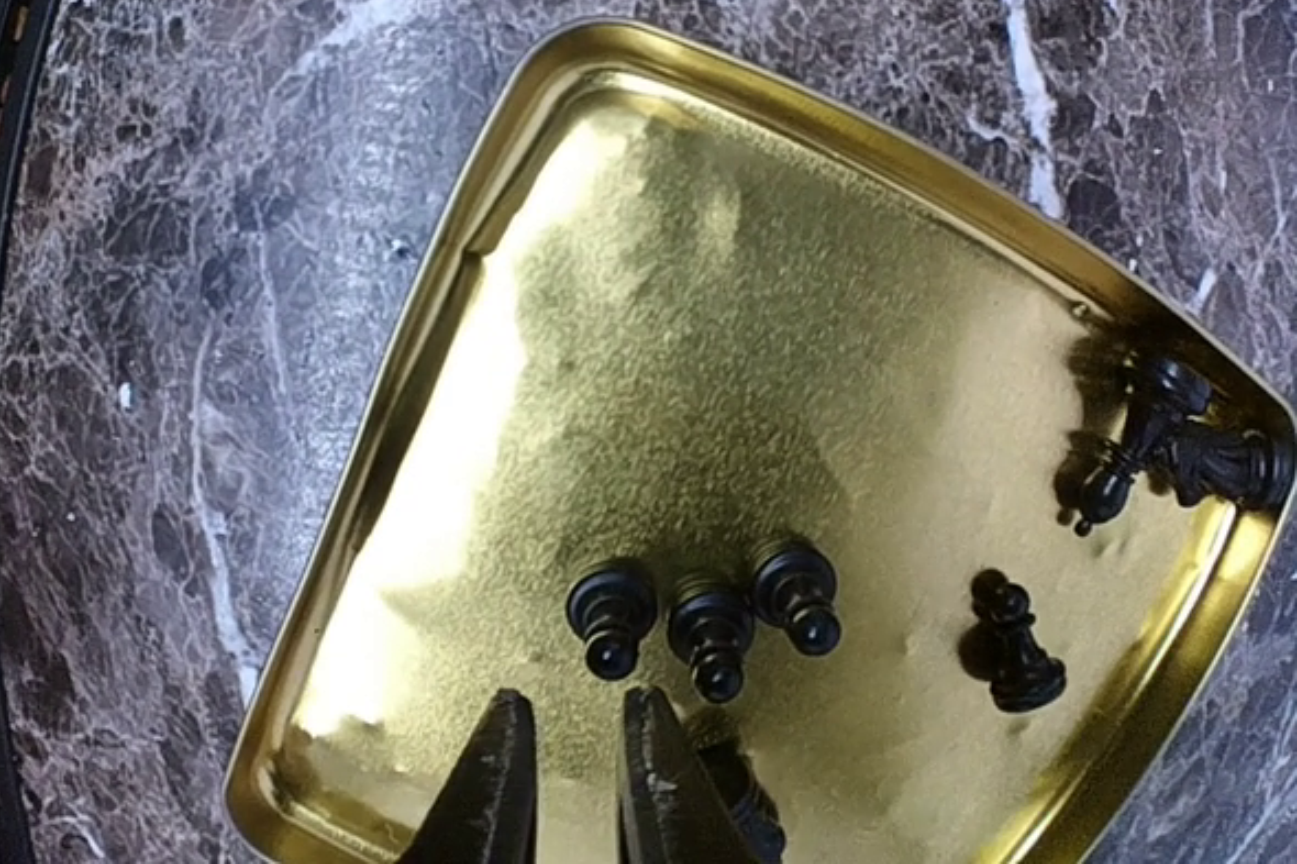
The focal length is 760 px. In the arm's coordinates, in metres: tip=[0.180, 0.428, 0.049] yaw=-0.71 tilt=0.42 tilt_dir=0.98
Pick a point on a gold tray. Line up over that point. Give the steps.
Gold tray: pixel (717, 315)
Going straight down, the gripper lands at: (583, 664)
Offset right in the image ≈ 0.022 m
Offset up in the image ≈ 0.054 m
Image right, in the arm's axes = (cos(yaw), sin(yaw)) = (cos(-0.71), sin(-0.71)) = (0.758, -0.652)
Image up, in the arm's axes = (-sin(yaw), cos(yaw)) = (0.652, 0.758)
Move = offset right × image right + offset up × image up = 0.022 × (0.758, -0.652) + 0.054 × (0.652, 0.758) = (0.052, 0.027) m
New position = tip + move = (0.180, 0.428) + (0.052, 0.027) = (0.232, 0.455) m
Distance to move = √(0.052² + 0.027²) = 0.059 m
Lined up to begin with (within 0.02 m)? 0.059 ≥ 0.02, so no
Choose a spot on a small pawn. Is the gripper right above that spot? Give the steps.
Small pawn: pixel (1029, 678)
Going straight down, the gripper lands at: (583, 664)
Offset right in the image ≈ 0.085 m
Offset up in the image ≈ -0.014 m
Image right, in the arm's axes = (cos(yaw), sin(yaw)) = (cos(-0.71), sin(-0.71)) = (0.758, -0.652)
Image up, in the arm's axes = (-sin(yaw), cos(yaw)) = (0.652, 0.758)
Move = offset right × image right + offset up × image up = 0.085 × (0.758, -0.652) + (-0.014) × (0.652, 0.758) = (0.055, -0.066) m
New position = tip + move = (0.180, 0.428) + (0.055, -0.066) = (0.235, 0.362) m
Distance to move = √(0.055² + (-0.066)²) = 0.086 m
Lined up (within 0.02 m)? 0.086 ≥ 0.02, so no
